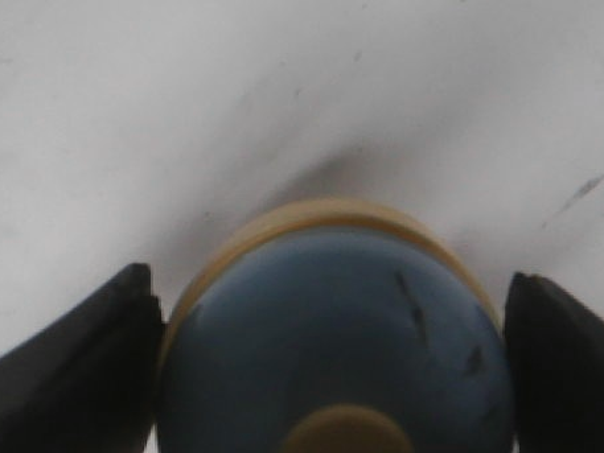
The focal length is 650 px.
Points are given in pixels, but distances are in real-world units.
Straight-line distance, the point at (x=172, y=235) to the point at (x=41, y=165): 3.9 cm.
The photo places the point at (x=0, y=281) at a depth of 18.0 cm.
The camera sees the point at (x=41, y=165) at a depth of 17.8 cm.
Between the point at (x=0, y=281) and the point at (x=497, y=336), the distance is 13.4 cm.
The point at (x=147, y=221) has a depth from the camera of 17.8 cm.
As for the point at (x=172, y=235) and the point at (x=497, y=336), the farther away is the point at (x=172, y=235).
